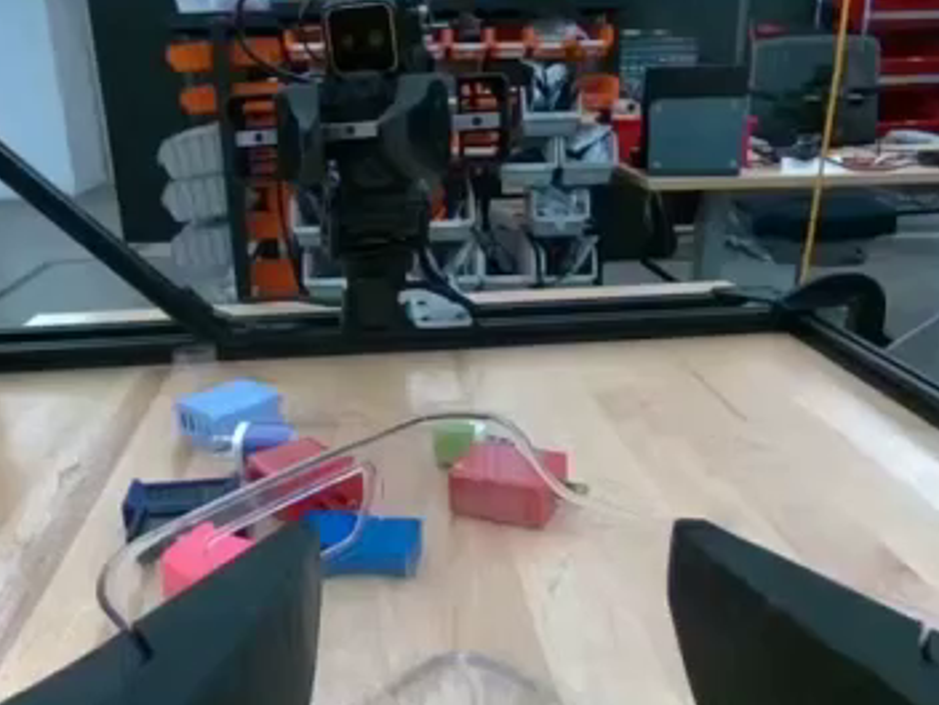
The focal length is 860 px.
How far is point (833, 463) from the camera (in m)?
0.514
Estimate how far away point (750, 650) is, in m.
0.084
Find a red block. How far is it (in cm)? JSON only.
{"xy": [497, 492], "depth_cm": 46.1}
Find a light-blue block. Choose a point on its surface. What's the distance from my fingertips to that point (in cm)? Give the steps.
Where the fingertips would meet: at (493, 556), depth ≈ 10.9 cm
Light-blue block: at (241, 401), depth ≈ 57.9 cm
Ahead = object depth - fingertip depth = 57.9 - 10.9 = 47.0 cm
Right of the fingertips ≈ -12.3 cm
Down from the fingertips ≈ -2.3 cm
Distance = √(ahead² + right² + down²) = √(47.0² + (-12.3)² + (-2.3)²) = 48.6 cm
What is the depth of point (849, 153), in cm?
243.4
